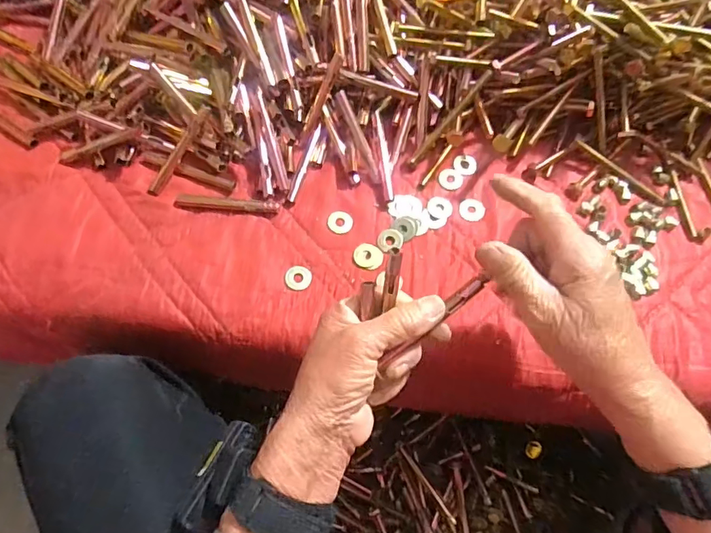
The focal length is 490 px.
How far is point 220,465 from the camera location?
1.024 ft

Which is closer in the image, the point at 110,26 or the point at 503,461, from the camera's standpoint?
the point at 110,26

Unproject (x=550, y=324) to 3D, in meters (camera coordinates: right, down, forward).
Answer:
(0.112, 0.033, 0.288)

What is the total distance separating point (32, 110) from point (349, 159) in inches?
12.15

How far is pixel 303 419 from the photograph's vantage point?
29.0 centimetres

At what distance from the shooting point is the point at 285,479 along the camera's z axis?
28.4 centimetres

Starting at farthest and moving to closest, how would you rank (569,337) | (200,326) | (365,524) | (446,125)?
(365,524)
(446,125)
(200,326)
(569,337)

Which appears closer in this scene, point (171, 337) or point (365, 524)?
point (171, 337)

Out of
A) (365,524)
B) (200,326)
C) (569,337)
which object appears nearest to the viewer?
(569,337)

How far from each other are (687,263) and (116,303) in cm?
48.3

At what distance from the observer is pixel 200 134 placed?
1.419ft

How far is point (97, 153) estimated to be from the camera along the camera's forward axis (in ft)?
1.43

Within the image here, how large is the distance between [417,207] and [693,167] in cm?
27.1

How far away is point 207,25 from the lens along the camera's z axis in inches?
17.80

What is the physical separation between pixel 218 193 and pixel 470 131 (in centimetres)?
24.7

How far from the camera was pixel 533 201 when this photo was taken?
0.31m

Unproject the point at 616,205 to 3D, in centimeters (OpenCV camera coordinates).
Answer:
(23.7, -5.6, 45.3)

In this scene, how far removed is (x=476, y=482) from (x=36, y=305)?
49.7 cm

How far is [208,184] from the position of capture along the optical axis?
43.7 cm

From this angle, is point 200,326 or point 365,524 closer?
point 200,326

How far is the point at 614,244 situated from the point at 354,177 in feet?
0.77

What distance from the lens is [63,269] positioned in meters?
0.40

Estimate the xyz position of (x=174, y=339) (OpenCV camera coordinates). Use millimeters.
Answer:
(-147, 59, 399)
